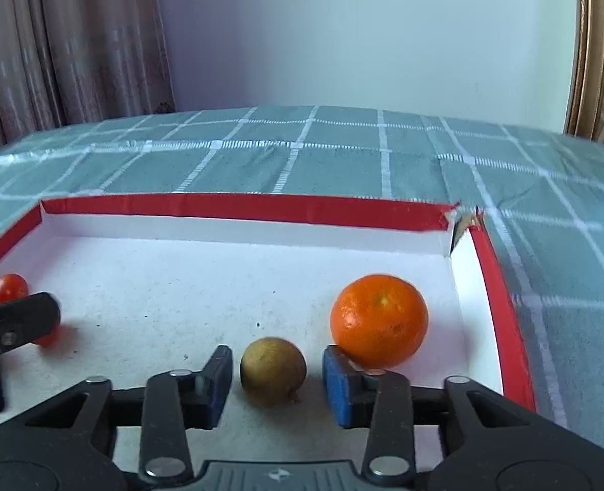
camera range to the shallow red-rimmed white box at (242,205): 0.242 metres
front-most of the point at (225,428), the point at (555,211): the point at (225,428)
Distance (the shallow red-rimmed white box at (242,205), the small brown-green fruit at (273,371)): 0.137 metres
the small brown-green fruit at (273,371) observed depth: 0.128 metres
